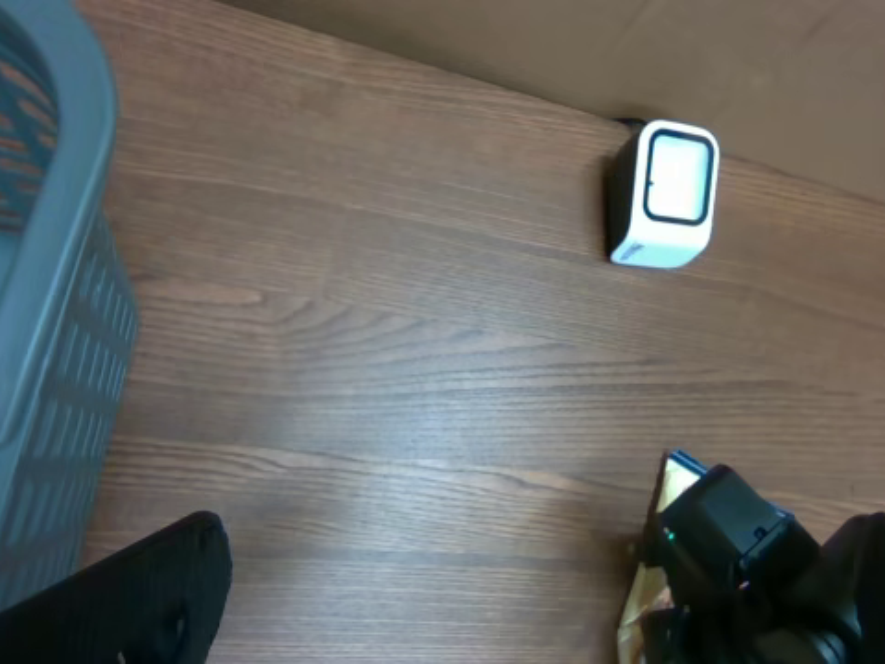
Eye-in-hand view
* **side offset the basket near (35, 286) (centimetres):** left 16.2
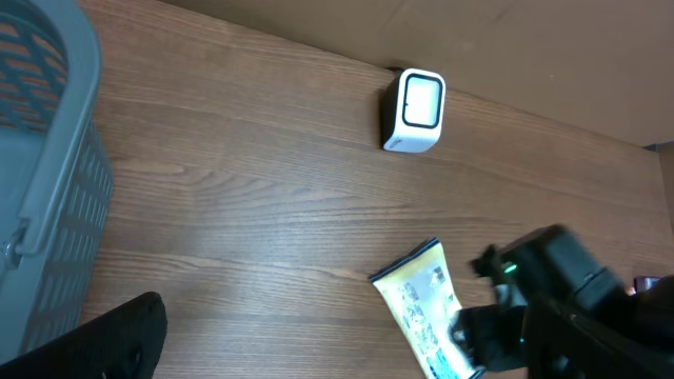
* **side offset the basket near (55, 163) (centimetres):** left 16.2
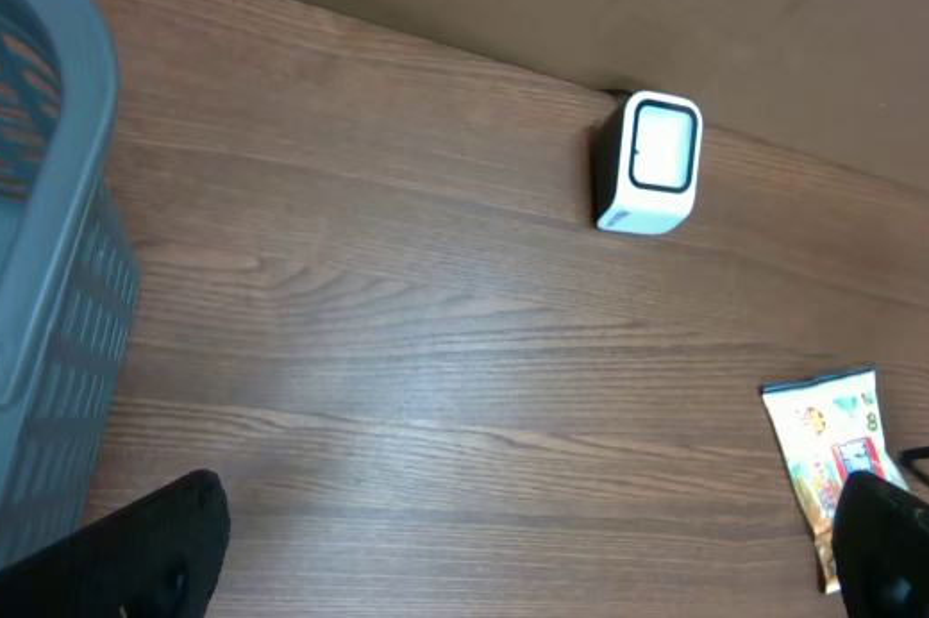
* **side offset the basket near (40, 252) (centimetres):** left 16.2
